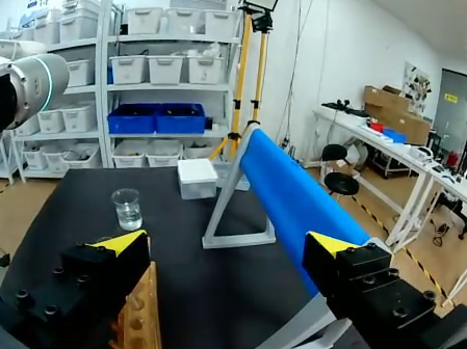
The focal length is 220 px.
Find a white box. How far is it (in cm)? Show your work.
Pixel: (197, 173)
Opposite edges: (179, 179), (216, 179)
Apparent size = 216 - 179 = 37 px
Physical size ≈ 10.3 cm
Distance from the camera = focal length · physical size / apparent size = 220 · 10.3 / 37 = 61.2 cm
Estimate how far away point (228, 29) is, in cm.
160.7
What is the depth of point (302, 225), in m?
0.184
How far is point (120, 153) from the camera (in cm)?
191.3
